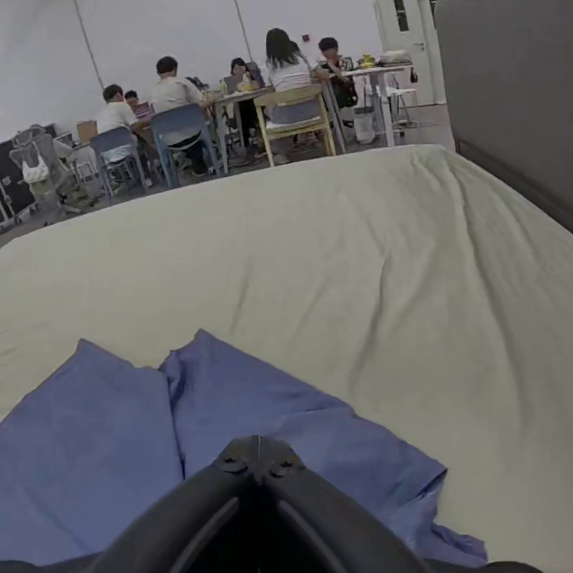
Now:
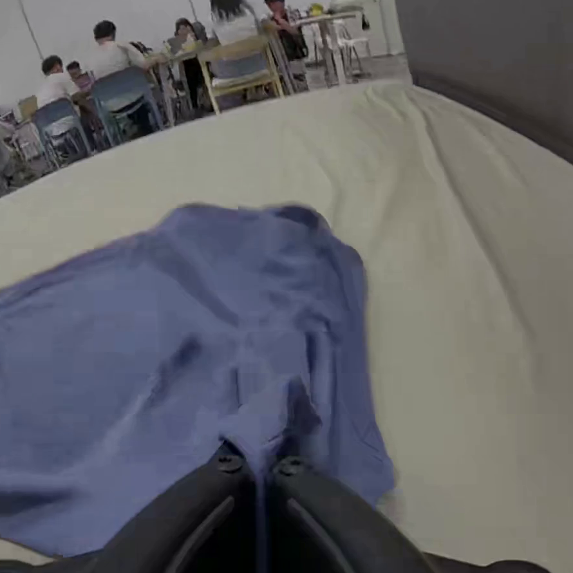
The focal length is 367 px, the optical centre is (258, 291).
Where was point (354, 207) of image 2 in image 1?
[397, 275]
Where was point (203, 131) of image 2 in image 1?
[259, 185]
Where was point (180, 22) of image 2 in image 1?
[236, 62]
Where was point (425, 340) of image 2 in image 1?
[441, 387]
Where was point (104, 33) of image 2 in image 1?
[166, 68]
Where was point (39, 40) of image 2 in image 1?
[99, 66]
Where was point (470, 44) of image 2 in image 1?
[507, 121]
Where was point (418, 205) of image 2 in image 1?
[447, 277]
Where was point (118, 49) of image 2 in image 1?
[178, 85]
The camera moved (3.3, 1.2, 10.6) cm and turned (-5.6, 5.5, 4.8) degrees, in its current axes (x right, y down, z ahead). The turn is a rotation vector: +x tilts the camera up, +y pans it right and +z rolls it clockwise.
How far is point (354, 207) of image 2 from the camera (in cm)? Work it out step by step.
Same point in image 1: (397, 275)
Lens distortion: too large to triangulate
Depth ≈ 44.9 cm
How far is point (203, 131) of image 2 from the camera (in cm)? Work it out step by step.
Same point in image 1: (259, 185)
Lens distortion: too large to triangulate
Depth ≈ 98.8 cm
